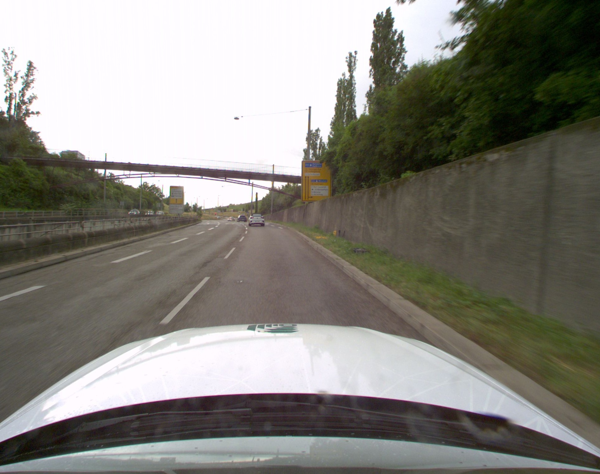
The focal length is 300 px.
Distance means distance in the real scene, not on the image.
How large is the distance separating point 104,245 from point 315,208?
15.2 meters

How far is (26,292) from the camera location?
18.0ft

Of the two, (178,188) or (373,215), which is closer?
(373,215)

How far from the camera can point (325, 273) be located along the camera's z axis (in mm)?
7897

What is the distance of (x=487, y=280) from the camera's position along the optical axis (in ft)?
16.9

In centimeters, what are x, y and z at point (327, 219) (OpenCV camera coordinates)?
(155, -111, 1886)

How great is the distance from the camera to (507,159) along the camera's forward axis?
491 centimetres

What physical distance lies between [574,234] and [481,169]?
1.98 metres

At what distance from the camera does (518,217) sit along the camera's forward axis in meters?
4.62

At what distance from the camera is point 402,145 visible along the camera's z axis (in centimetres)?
1151

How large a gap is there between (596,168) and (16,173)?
45843mm

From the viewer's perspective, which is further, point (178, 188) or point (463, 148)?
point (178, 188)

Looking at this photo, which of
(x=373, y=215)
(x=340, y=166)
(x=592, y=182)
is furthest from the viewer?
(x=340, y=166)

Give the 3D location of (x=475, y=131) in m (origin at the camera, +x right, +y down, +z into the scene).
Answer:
(4.20, -2.56, 7.70)

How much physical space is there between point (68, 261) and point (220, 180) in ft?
117

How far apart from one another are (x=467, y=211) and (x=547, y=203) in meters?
1.53

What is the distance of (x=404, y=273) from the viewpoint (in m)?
6.45

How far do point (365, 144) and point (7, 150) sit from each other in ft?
173

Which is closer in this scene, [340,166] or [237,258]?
[237,258]

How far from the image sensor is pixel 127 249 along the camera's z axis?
12.4 meters

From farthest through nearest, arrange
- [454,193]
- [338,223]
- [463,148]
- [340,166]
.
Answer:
[340,166] > [338,223] > [463,148] > [454,193]

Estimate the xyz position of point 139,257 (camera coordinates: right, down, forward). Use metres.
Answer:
(-5.52, 0.69, 9.94)

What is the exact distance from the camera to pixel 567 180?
394 cm
